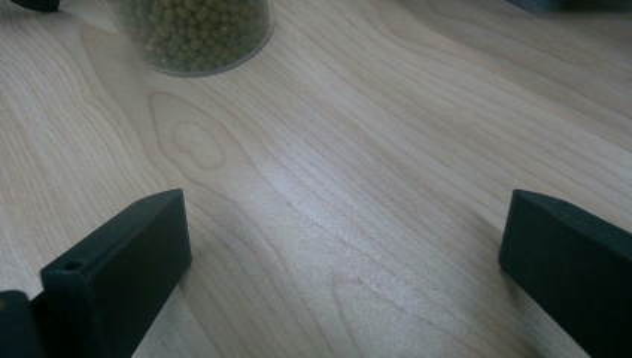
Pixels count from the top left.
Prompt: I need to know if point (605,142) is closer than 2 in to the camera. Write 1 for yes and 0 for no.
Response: 0

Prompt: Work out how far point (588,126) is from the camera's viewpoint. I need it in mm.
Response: 105 mm

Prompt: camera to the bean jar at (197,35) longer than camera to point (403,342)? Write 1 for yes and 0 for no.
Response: 1

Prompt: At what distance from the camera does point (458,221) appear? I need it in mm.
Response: 91 mm

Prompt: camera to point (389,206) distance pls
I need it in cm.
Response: 9.3 cm

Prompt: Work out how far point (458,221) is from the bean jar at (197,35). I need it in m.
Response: 0.098 m

